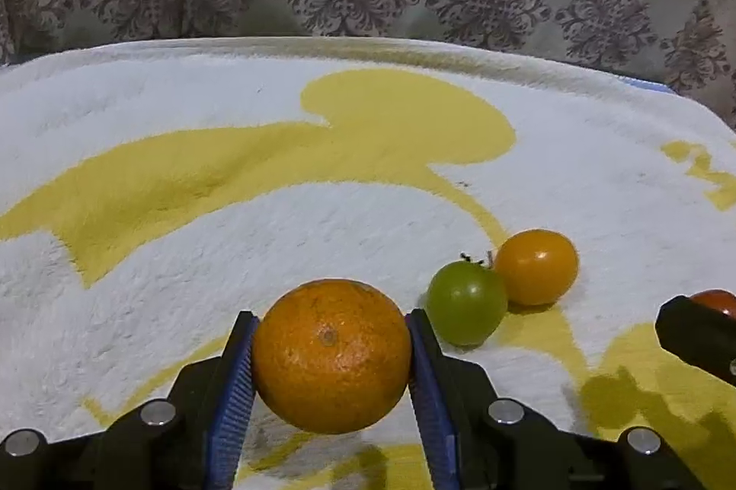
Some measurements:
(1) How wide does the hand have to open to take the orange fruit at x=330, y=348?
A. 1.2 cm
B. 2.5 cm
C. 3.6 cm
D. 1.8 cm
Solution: C
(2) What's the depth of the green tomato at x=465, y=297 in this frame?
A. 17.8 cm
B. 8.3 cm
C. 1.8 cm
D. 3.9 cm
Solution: A
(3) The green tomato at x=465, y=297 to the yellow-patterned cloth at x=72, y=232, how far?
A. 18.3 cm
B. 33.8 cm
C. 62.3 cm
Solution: A
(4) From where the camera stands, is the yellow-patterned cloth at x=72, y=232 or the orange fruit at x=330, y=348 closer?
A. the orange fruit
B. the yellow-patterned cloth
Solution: A
